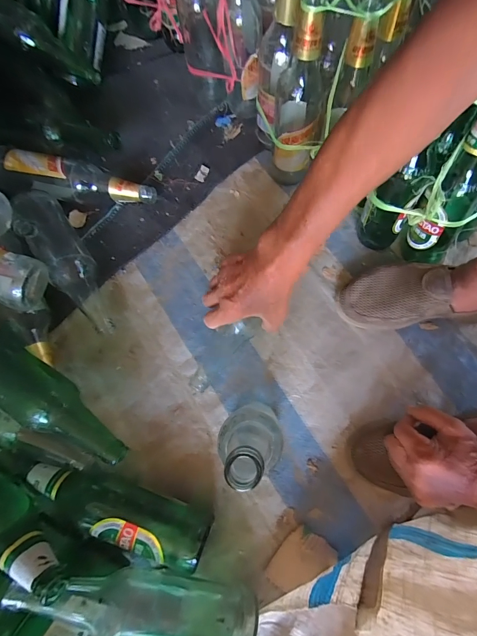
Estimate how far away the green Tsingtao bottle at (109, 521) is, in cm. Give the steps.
Endpoints: (24, 477), (204, 547)
True size ≈ 24.9 cm
Size in pixels = √((204 − 24)² + (547 − 477)²) = 193 px
Focal length ≈ 310 px
Depth = focal length × true size / size in pixels = 310 × 24.9 / 193 = 40.0 cm
